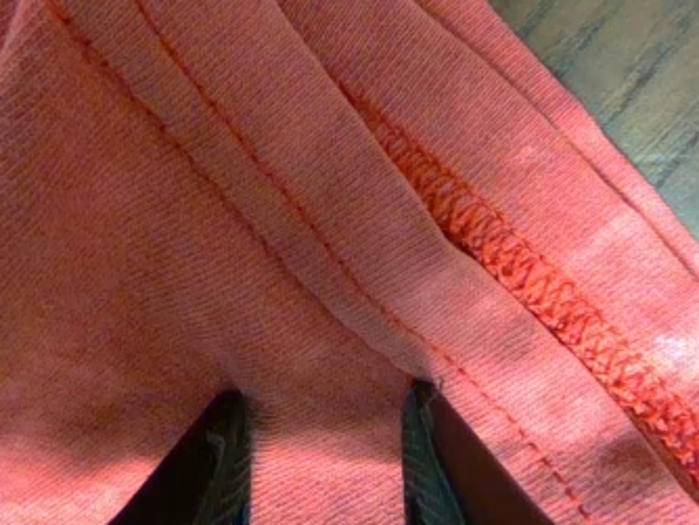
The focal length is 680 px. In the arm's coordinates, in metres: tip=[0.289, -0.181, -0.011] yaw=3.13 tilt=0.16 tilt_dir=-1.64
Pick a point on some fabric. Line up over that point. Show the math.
Fabric: at (128, 147)
Spot straight below the gripper: (318, 442)
Offset right in the picture: about -0.023 m
Offset up in the picture: about 0.042 m
Picture right, in the arm's axes = (cos(yaw), sin(yaw)) = (cos(3.13), sin(3.13)) = (-1.000, 0.012)
Picture up, in the arm's axes = (-sin(yaw), cos(yaw)) = (-0.012, -1.000)
Move = offset right * picture right + offset up * picture up = -0.023 * (-1.000, 0.012) + 0.042 * (-0.012, -1.000) = (0.022, -0.042) m
Target = tip + move = (0.289, -0.181) + (0.022, -0.042) = (0.311, -0.223) m
Distance to move = sqrt(0.022^2 + (-0.042)^2) = 0.047 m
Already lined up (within 0.02 m)? 0.047 >= 0.02, so no
